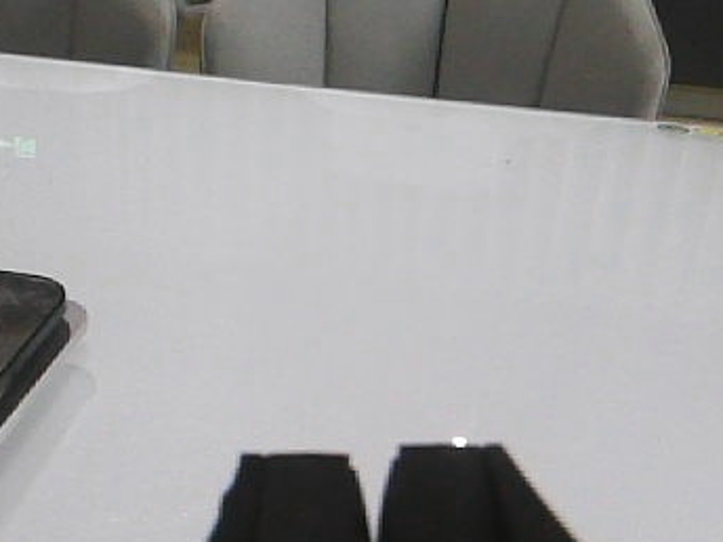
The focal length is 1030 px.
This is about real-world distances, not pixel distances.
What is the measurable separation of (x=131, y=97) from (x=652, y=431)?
0.521 meters

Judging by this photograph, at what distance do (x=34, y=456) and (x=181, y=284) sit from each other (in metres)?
0.157

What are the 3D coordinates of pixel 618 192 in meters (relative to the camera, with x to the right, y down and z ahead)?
(0.176, -0.054, 0.709)

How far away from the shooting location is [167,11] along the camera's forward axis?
3.493ft

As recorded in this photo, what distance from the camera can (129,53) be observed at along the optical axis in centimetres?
108.0

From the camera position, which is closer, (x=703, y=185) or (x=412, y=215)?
(x=412, y=215)

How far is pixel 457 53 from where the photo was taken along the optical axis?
44.93 inches

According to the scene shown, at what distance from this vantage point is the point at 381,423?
1.479 feet

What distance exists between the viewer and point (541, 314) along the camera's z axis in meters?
0.547

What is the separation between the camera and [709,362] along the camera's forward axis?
51.8 centimetres

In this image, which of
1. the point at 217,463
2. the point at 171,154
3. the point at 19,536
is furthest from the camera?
the point at 171,154

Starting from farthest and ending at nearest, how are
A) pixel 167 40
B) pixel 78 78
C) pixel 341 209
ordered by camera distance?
pixel 167 40 → pixel 78 78 → pixel 341 209

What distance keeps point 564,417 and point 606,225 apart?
22.2 centimetres

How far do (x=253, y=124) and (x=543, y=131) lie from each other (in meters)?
0.228

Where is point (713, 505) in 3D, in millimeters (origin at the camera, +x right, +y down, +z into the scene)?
(140, 93, 419)

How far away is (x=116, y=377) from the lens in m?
0.465

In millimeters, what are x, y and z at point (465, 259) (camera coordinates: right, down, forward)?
(60, -7, 599)

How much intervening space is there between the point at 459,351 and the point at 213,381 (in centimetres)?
12.2

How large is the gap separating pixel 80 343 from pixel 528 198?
0.328m

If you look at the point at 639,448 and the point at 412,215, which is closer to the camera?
the point at 639,448

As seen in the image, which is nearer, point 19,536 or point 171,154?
point 19,536

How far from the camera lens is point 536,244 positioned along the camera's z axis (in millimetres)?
624

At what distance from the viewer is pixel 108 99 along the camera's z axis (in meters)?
0.813
